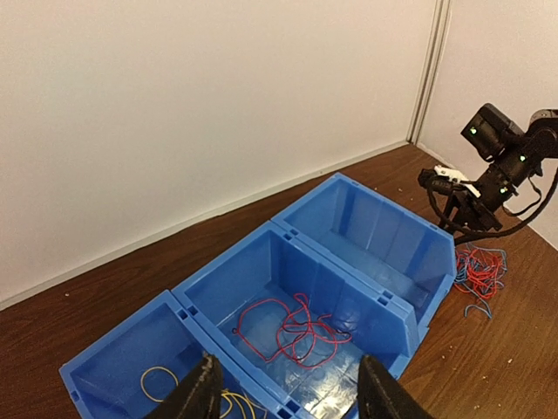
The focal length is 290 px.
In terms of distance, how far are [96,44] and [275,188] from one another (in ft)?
1.420

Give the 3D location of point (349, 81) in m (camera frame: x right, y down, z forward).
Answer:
(0.132, -0.288, 0.565)

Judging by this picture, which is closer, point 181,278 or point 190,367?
point 190,367

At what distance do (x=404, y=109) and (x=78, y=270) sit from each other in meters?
0.856

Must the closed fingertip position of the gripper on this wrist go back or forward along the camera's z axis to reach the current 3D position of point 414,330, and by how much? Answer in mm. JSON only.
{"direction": "forward", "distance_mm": 198}

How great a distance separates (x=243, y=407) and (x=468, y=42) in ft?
2.870

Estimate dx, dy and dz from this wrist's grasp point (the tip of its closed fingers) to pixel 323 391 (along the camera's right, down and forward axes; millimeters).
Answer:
(44, 158, 222)

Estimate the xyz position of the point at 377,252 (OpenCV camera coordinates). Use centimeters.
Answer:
(14.9, 5.6, 46.6)

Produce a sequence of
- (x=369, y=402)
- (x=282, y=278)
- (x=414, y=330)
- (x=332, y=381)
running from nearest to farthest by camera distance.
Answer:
(x=369, y=402) < (x=414, y=330) < (x=332, y=381) < (x=282, y=278)

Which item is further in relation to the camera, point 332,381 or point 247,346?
point 247,346

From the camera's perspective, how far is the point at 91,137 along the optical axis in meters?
0.350

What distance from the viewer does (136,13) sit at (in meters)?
0.285

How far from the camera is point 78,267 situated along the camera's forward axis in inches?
17.26

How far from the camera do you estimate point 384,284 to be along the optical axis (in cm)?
43.4

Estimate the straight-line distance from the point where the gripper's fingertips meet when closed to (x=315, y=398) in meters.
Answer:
0.274

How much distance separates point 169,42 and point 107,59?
0.089m

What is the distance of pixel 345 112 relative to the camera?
617 mm

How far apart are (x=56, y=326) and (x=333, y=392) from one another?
427 mm

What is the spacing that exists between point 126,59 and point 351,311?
43.6 cm

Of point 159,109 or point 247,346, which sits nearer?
point 247,346

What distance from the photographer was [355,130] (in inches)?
26.40

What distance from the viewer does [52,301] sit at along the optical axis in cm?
37.7

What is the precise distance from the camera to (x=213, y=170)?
51.6 centimetres

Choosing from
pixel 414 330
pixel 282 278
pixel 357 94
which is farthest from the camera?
pixel 357 94

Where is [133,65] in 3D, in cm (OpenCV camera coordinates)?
(-20.9, -20.8, 32.8)

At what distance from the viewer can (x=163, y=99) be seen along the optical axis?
1.264 ft

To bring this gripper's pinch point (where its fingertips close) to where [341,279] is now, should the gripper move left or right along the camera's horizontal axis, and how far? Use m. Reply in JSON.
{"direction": "right", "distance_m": 0.059}
